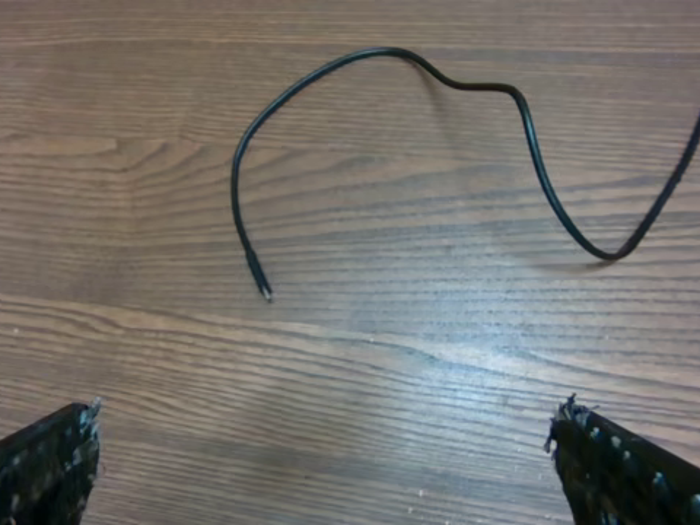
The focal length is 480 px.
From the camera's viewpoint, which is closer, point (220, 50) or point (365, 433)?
point (365, 433)

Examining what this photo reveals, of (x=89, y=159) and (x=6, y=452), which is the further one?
(x=89, y=159)

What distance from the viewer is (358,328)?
288 mm

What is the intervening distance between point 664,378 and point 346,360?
7.05 inches

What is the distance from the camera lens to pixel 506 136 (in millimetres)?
321

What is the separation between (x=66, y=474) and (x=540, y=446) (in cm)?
24.5

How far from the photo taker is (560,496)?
0.255 meters

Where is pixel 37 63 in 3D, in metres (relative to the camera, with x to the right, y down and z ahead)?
(-0.248, -0.158, 0.362)

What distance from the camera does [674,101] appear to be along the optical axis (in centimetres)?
32.3

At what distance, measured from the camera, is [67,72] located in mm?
358

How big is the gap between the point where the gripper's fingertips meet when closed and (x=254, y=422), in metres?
0.195

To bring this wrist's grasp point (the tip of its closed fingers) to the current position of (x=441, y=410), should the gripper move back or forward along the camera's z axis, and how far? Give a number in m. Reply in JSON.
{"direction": "forward", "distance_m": 0.177}

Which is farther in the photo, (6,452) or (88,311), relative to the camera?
(88,311)

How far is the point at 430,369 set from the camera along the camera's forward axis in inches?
10.97

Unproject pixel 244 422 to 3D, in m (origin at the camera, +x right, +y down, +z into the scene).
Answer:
(-0.062, 0.094, 0.274)

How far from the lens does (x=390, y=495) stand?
25.9cm

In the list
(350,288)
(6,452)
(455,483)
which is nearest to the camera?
(6,452)

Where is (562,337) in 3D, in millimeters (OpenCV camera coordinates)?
(123, 44, 281)

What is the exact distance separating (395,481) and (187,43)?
343mm

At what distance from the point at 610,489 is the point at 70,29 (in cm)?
45.6

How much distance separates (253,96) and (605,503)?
1.069 feet

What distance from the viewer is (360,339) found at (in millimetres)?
286

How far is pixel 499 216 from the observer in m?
0.305

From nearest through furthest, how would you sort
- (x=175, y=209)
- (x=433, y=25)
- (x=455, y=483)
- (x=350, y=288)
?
(x=455, y=483) → (x=350, y=288) → (x=175, y=209) → (x=433, y=25)

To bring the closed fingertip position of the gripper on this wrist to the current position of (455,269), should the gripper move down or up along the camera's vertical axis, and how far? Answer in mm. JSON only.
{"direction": "up", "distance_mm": 30}

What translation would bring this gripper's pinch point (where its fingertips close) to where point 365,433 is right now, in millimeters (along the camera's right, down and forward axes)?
(13, 64, 174)

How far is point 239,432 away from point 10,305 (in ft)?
0.584
